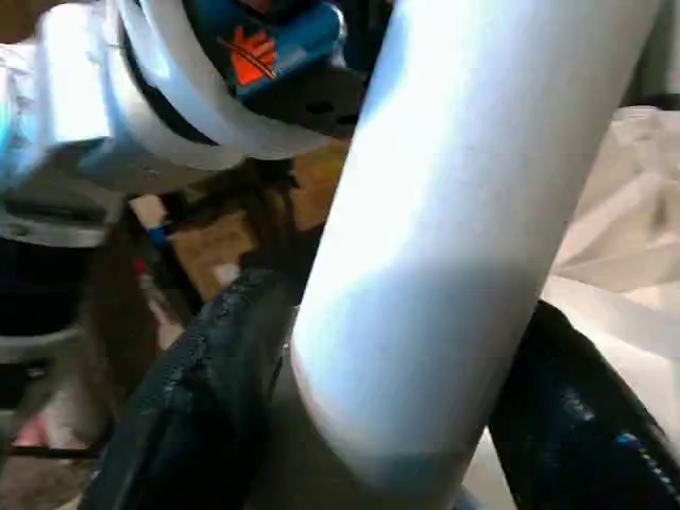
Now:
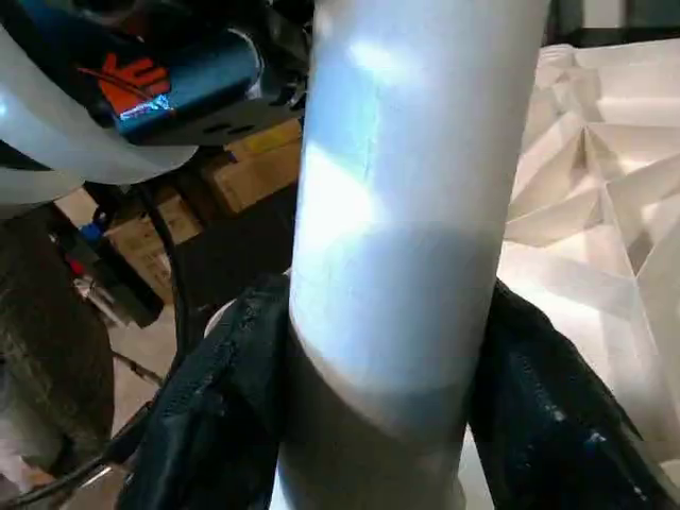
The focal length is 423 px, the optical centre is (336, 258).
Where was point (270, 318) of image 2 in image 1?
on the gripper
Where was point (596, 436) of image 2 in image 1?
on the gripper
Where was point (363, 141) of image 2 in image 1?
moved
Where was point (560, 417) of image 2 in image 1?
on the gripper
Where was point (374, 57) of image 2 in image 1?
moved
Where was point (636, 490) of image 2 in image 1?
on the gripper
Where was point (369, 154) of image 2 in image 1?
moved
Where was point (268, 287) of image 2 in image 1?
on the gripper
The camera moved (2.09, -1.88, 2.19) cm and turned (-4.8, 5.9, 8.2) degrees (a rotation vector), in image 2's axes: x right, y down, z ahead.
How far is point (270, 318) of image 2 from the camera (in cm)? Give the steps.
Same point in image 1: it moves with the camera, so can't triangulate
Depth by eye: about 8.3 cm
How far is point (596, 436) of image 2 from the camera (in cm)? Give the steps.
Same point in image 1: it moves with the camera, so can't triangulate
Depth by eye: about 5.9 cm
